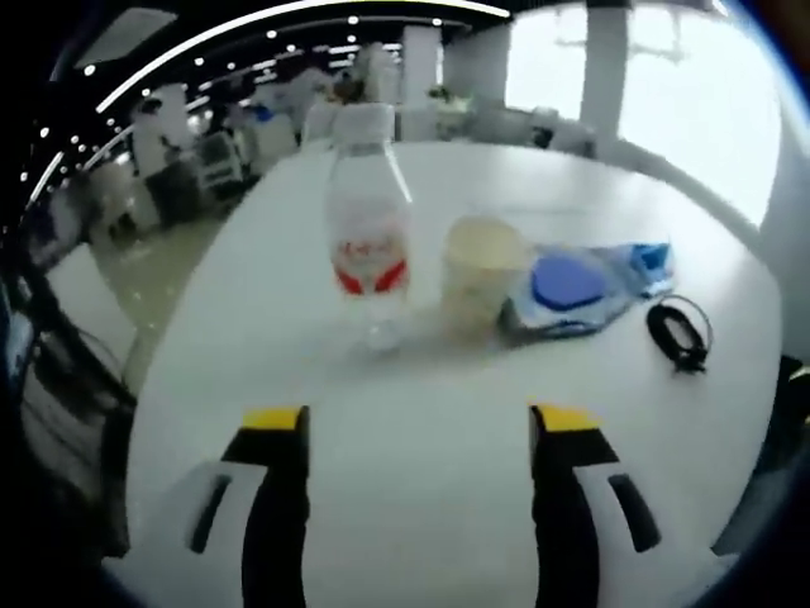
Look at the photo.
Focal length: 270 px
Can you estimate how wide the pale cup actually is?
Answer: 2.2 inches.
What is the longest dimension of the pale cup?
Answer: 3.6 inches.
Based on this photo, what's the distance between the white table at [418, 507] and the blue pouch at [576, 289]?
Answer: 10.0 inches.
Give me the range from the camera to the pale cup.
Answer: 6.9 inches.
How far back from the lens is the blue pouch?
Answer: 10.0 inches.
